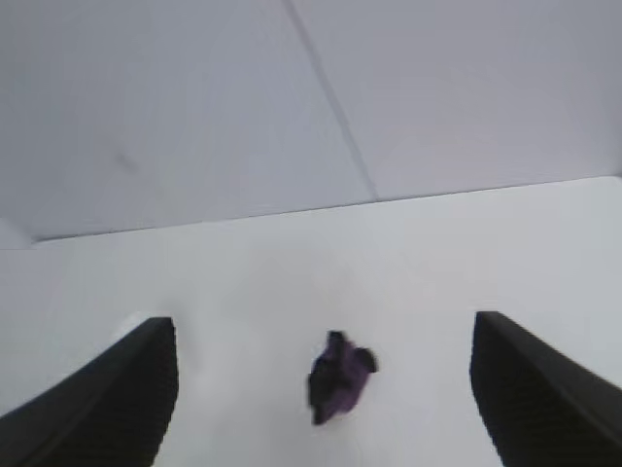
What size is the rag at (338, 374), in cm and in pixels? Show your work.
Physical size ≈ 10.6 cm
Opposite edges: (312, 419), (356, 345)
Size in the image = √((356 - 312)² + (419 - 345)²) = 86 px
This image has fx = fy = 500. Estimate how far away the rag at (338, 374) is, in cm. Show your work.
Depth = focal length · physical size / size in the image = 500 · 10.6 / 86 = 61.6 cm
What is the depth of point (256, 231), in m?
0.900
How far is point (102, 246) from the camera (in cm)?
101.0
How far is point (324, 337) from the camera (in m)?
0.682
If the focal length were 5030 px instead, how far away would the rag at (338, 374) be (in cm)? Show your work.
Depth = focal length · physical size / size in the image = 5030 · 10.6 / 86 = 620.0 cm
